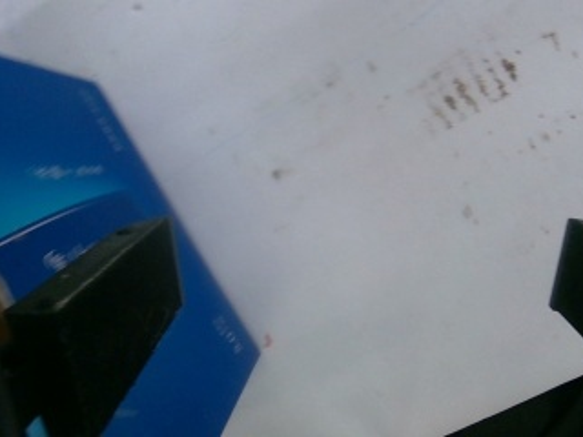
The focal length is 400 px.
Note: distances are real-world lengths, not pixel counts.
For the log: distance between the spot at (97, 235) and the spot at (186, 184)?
About 98 millimeters, straight-line.
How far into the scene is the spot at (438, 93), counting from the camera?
Its depth is about 271 millimeters.
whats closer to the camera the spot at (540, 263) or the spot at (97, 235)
The nearer one is the spot at (97, 235).
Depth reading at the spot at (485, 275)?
The depth is 289 millimeters.
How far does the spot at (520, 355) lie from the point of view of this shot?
Estimated at 296 millimeters.
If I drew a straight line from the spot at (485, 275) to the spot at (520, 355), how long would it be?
That's roughly 73 millimeters.
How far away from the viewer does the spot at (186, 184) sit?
About 311 millimeters from the camera.
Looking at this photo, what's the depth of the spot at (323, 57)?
Looks like 279 millimeters.
